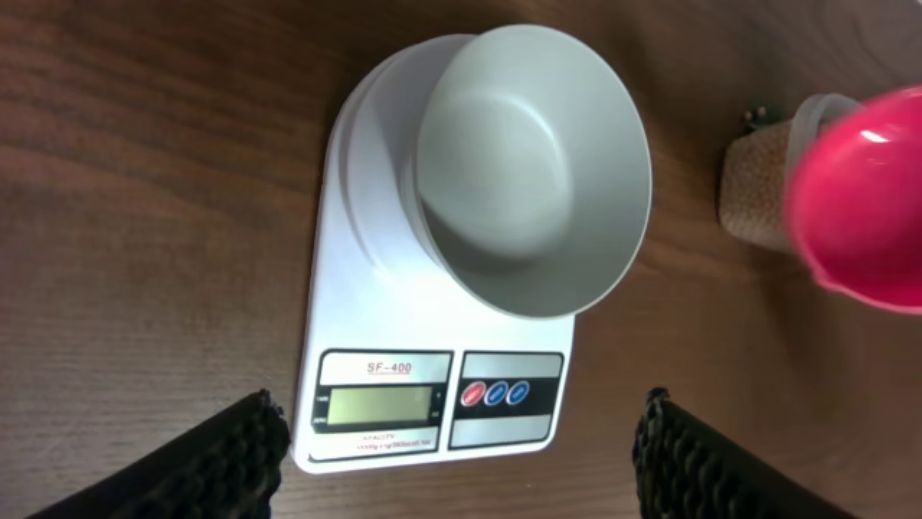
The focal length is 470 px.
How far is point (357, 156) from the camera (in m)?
0.20
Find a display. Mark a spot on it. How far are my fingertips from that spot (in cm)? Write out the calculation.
Where the fingertips would meet: pixel (459, 425), depth ~ 9.5 cm
Display: pixel (360, 404), depth ~ 22.4 cm
Forward = object depth - fingertip depth = 22.4 - 9.5 = 12.9 cm
Right of the fingertips ~ -4.9 cm
Down from the fingertips ~ 3.5 cm
Straight-line distance = sqrt(forward**2 + right**2 + down**2) = sqrt(12.9**2 + (-4.9)**2 + 3.5**2) = 14.2 cm
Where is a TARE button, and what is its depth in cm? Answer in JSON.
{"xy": [497, 389], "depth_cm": 25.9}
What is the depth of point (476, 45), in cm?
17.4
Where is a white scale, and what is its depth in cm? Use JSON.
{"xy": [434, 374], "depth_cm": 24.0}
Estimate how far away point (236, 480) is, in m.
0.08
